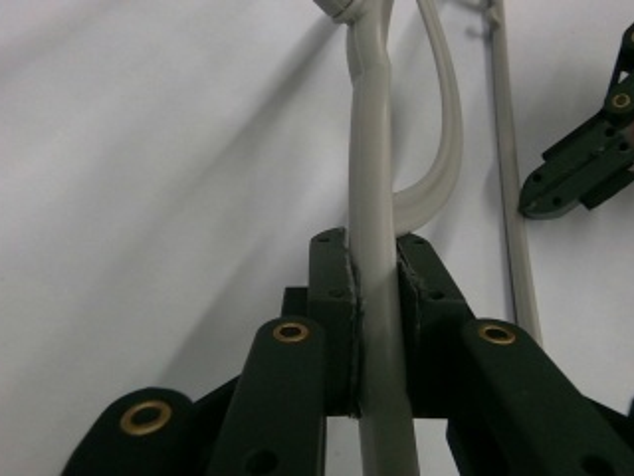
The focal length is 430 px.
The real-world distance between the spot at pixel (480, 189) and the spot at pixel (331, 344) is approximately 12.7 centimetres.
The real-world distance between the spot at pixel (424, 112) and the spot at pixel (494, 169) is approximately 4.1 centimetres.
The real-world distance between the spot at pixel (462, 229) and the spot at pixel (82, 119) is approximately 15.0 centimetres.
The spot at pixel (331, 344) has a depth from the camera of 7.8 centimetres.
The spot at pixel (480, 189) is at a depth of 18.0 centimetres.
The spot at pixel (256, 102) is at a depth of 18.1 centimetres.
